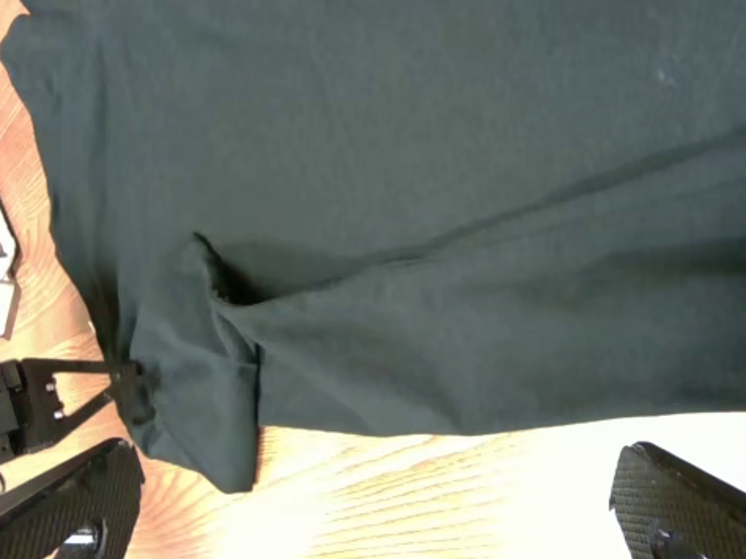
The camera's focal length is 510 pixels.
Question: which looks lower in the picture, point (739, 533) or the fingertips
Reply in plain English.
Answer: Point (739, 533) is lower in the picture.

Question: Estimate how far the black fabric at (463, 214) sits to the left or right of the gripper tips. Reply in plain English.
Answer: For the black fabric at (463, 214): 1.7 inches to the right.

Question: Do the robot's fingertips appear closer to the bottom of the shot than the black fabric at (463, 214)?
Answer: Yes.

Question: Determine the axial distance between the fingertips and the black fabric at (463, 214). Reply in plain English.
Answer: 7.3 inches more.

